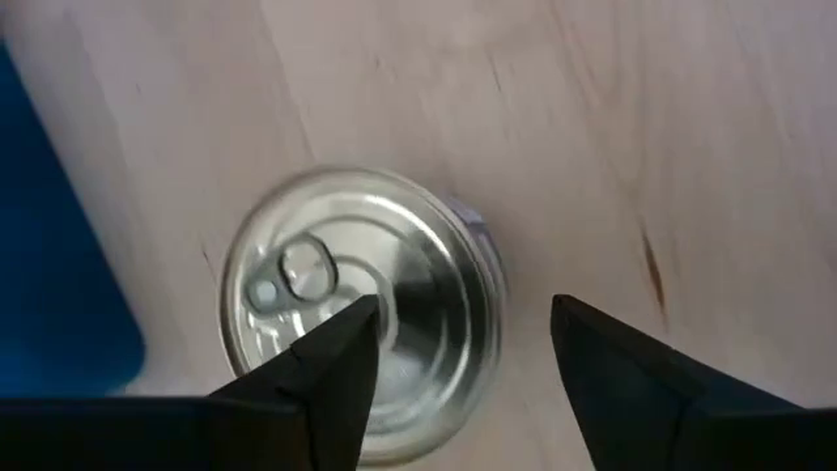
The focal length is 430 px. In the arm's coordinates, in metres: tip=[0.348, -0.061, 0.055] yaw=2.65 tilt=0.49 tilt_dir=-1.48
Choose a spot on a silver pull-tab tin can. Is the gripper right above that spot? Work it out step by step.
Silver pull-tab tin can: pixel (421, 281)
Where the gripper would land: (466, 312)
Gap right in the picture ~ -0.012 m
Gap up in the picture ~ 0.008 m
Picture right, in the arm's axes = (cos(yaw), sin(yaw)) = (cos(2.65), sin(2.65)) = (-0.882, 0.472)
Picture up, in the arm's axes = (-sin(yaw), cos(yaw)) = (-0.472, -0.882)
Move = gap right * picture right + gap up * picture up = -0.012 * (-0.882, 0.472) + 0.008 * (-0.472, -0.882) = (0.007, -0.013) m
New position = tip + move = (0.348, -0.061) + (0.007, -0.013) = (0.355, -0.074) m
Length of the move = sqrt(0.007**2 + (-0.013)**2) = 0.015 m
Lined up (within 0.02 m)? 0.015 < 0.02, so yes
